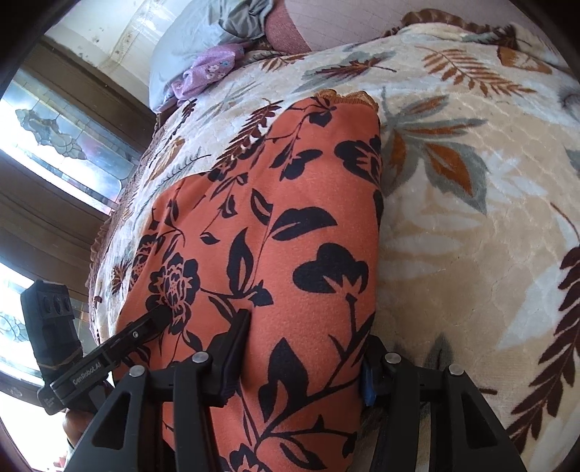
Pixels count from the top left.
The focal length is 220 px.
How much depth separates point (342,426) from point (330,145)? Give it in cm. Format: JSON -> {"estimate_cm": 4.0}
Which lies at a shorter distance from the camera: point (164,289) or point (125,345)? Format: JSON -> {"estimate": "point (125,345)"}
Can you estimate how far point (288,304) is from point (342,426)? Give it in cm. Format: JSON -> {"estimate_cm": 5.9}
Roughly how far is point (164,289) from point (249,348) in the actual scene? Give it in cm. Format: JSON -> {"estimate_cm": 11.8}
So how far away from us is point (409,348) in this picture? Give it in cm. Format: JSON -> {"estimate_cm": 10.2}
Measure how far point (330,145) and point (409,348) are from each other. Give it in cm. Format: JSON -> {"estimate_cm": 12.0}
